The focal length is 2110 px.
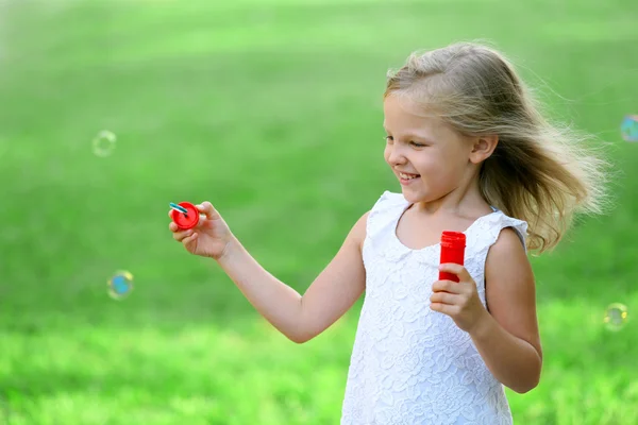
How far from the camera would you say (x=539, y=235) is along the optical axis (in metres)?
4.82

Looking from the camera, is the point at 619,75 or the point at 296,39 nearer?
the point at 619,75

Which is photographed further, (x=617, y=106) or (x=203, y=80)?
(x=203, y=80)

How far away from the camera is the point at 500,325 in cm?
399

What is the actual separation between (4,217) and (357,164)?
3032mm

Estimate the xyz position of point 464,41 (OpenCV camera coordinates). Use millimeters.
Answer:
(312, -367, 4543)

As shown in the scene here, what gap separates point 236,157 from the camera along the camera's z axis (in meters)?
16.7

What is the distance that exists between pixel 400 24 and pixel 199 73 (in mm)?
5420

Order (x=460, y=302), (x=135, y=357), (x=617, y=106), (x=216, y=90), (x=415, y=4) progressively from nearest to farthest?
(x=460, y=302)
(x=135, y=357)
(x=617, y=106)
(x=216, y=90)
(x=415, y=4)

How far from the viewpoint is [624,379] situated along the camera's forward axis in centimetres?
780

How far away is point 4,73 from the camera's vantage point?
78.2 feet

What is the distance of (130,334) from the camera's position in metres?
9.64

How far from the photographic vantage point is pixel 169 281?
1153cm

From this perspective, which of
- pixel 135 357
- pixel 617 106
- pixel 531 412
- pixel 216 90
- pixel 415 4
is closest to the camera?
pixel 531 412

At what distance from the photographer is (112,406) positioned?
25.3ft

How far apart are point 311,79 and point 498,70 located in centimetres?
1789

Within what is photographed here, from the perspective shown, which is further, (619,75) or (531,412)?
(619,75)

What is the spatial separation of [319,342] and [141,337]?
2.97 feet

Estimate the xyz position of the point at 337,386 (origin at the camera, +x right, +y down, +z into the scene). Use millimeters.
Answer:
(70, 651, 7918)

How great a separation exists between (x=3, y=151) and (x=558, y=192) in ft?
42.6

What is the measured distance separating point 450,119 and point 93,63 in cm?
2052

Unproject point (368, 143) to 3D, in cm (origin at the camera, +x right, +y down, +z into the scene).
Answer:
(40, -55, 1691)

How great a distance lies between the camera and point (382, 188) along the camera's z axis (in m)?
14.3
